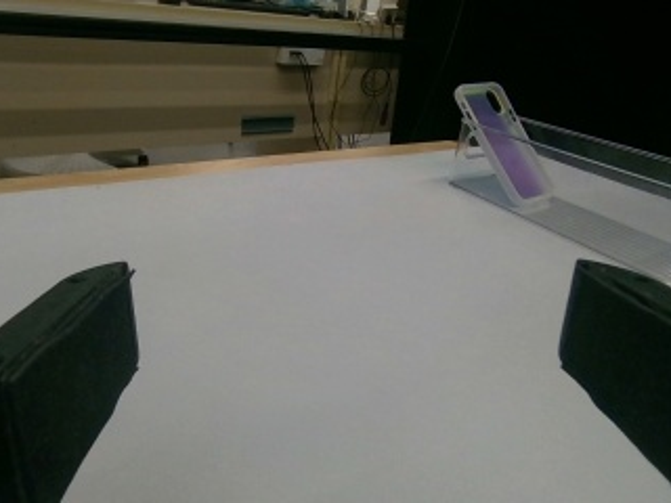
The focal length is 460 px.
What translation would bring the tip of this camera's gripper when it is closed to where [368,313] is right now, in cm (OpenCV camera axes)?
(1.9, 3.1, 17.2)

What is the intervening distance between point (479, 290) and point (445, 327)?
0.193ft

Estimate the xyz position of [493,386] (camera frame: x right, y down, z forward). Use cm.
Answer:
(8.2, 7.1, 24.4)

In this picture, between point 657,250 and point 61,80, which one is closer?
point 657,250

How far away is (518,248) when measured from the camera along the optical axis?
40.1 centimetres

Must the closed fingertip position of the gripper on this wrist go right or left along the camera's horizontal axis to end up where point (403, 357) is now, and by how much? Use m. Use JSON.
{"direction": "right", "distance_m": 0.037}

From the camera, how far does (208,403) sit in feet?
0.674

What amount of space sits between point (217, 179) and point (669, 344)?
16.77 inches

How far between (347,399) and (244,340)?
6.6cm

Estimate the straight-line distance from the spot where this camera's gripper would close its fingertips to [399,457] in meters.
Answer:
0.118

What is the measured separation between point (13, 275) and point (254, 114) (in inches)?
55.40

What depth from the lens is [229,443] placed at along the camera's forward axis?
18.9 centimetres

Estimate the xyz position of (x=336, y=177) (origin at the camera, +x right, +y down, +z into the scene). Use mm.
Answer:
(0, -82, 504)

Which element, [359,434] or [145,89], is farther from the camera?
[145,89]

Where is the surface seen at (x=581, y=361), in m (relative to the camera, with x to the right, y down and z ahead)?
(0.049, 0.022, 0.094)

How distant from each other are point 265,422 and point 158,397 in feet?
0.168

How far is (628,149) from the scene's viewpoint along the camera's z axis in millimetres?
453

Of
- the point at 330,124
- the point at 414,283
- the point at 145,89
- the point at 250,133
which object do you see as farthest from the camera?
the point at 330,124

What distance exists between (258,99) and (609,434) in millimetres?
1527

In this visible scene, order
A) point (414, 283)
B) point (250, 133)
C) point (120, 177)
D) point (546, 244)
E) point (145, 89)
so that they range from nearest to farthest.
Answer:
point (414, 283) → point (546, 244) → point (120, 177) → point (145, 89) → point (250, 133)

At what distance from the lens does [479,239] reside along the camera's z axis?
0.406 meters

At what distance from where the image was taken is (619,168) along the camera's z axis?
44.2cm

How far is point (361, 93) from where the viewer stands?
5.860 feet

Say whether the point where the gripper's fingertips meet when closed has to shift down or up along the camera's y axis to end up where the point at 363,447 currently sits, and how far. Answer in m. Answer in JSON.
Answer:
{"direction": "down", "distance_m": 0.077}

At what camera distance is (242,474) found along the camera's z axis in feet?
0.581

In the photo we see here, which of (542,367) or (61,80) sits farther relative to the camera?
(61,80)

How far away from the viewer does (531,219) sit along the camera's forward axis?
0.460 metres
